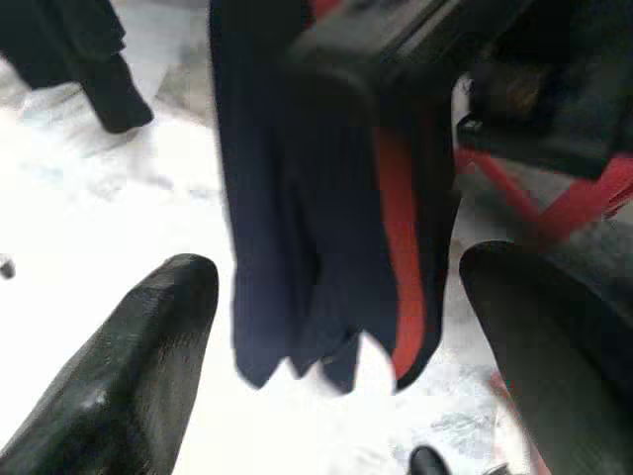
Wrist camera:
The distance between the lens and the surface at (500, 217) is 959 mm.
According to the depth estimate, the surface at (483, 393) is 799 mm from the camera.
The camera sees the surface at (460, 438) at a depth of 765 mm.
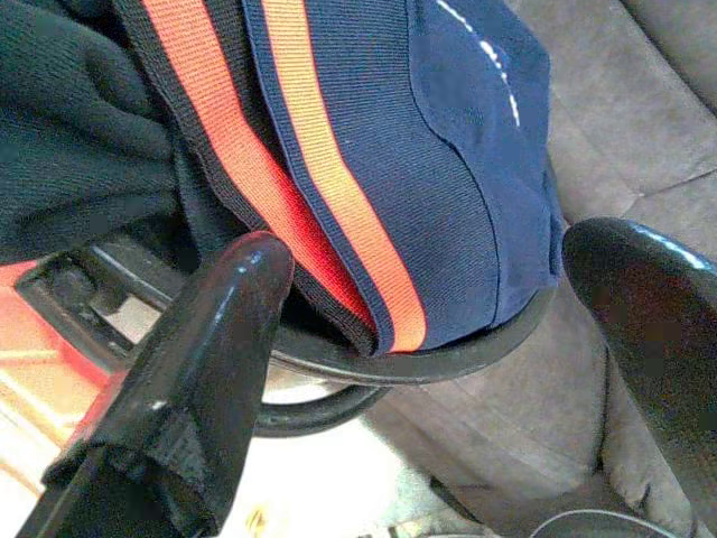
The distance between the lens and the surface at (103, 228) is 112 mm.
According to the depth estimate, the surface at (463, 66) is 190 mm from the camera.
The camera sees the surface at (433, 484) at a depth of 975 mm.
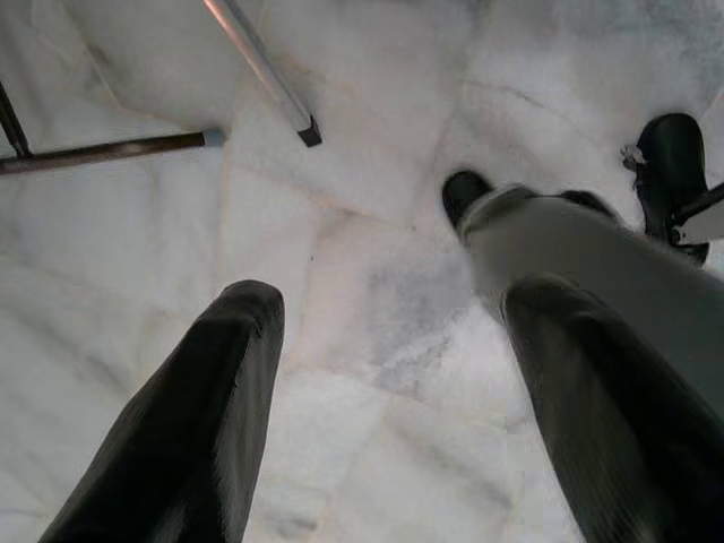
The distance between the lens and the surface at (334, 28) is 558 mm.
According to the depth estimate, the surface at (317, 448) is 723 mm from the camera.
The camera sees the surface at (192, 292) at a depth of 678 mm.
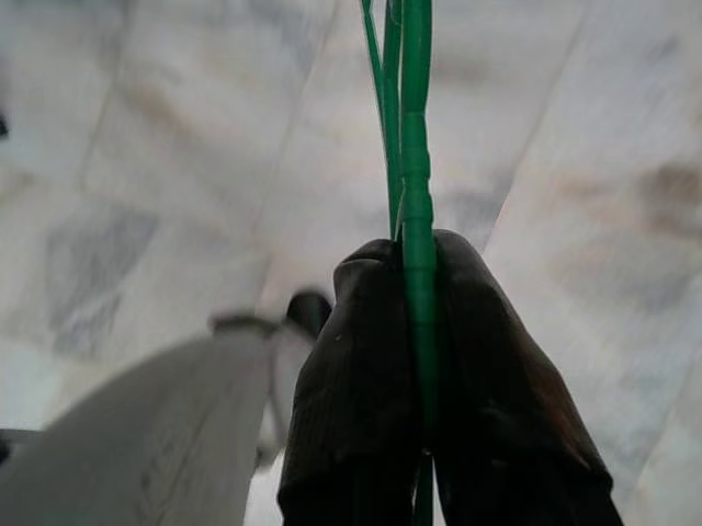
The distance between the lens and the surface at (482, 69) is 606 mm.
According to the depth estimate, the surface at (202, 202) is 639 mm from the camera.
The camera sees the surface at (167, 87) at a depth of 634 mm.
